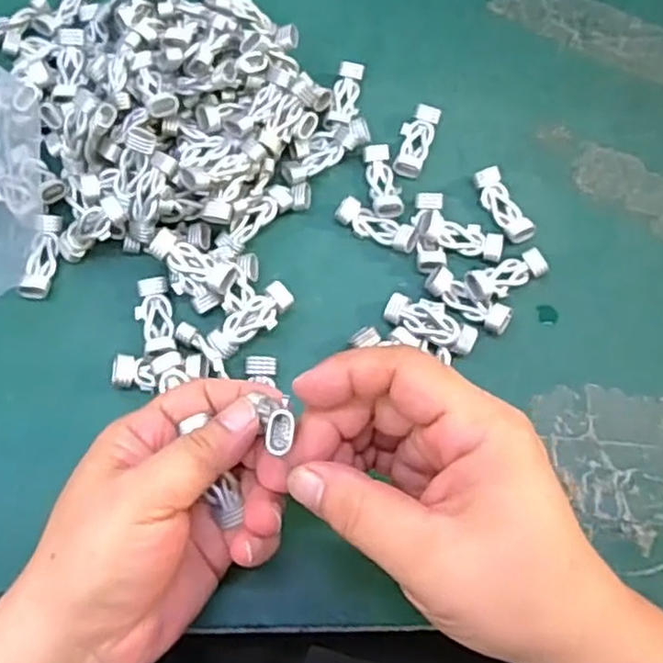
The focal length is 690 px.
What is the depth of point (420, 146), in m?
0.383
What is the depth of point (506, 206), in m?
0.366
